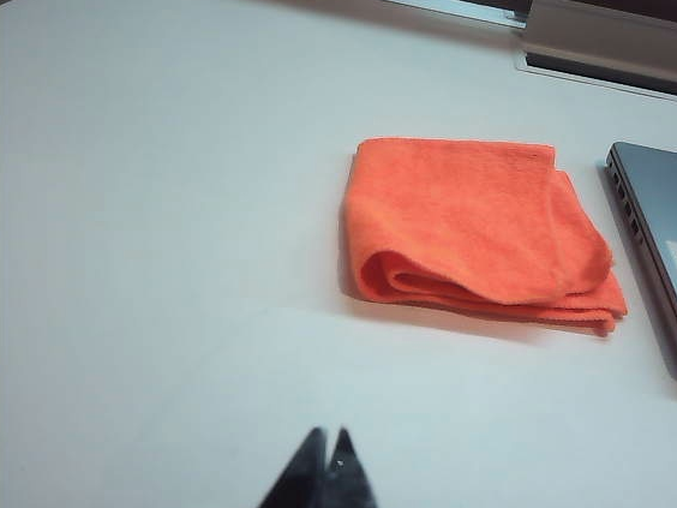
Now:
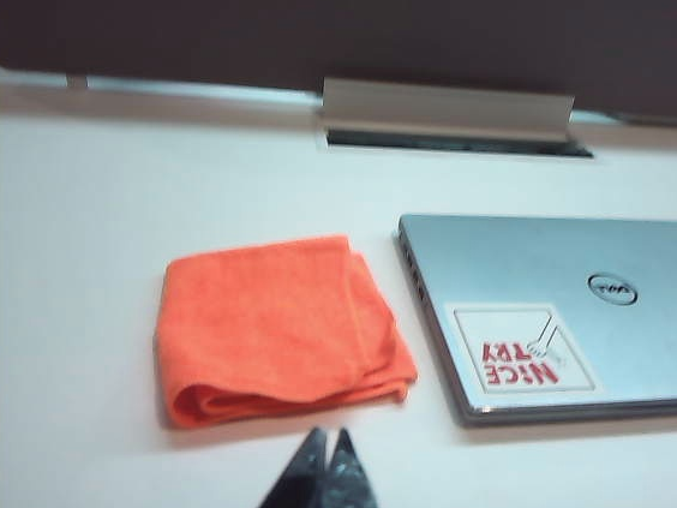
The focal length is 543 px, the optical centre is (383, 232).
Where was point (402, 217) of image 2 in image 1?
[616, 145]
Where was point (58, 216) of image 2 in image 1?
[258, 83]
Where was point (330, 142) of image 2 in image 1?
[529, 63]
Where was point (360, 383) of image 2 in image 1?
[560, 302]
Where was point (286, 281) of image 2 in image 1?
[481, 181]
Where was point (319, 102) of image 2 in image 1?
[521, 24]
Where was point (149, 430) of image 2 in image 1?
[331, 292]
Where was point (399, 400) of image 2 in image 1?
[602, 333]
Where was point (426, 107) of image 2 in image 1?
[645, 42]
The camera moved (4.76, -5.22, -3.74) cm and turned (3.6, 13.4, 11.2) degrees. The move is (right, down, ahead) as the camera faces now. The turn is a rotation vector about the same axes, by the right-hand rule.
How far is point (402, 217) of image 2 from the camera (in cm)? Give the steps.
Match in image 1: (616, 145)
Lens distortion: small
Corrected for the turn = (616, 145) rotated by (-3.6, -13.4, -11.2) degrees = (460, 156)
Parallax in y = 156 - 217 = -61 px
Pixels from centre = 156 - 232 = -76 px
Depth = (focal length * move down - pixels from centre * move ahead) / parallax = (543 * (-5.22) - (-76) * (-3.74)) / (-61) = (-2834.46 - 284.24) / (-61) = -3118.7 / (-61) = 51.1 cm
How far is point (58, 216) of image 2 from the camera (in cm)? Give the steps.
Match in image 1: (258, 83)
Lens distortion: small
Corrected for the turn = (258, 83) rotated by (-3.6, -13.4, -11.2) degrees = (91, 149)
Parallax in y = 149 - 216 = -67 px
Pixels from centre = 149 - 232 = -83 px
Depth = (focal length * move down - pixels from centre * move ahead) / parallax = (543 * (-5.22) - (-83) * (-3.74)) / (-67) = (-2834.46 - 310.42) / (-67) = -3144.88 / (-67) = 46.9 cm
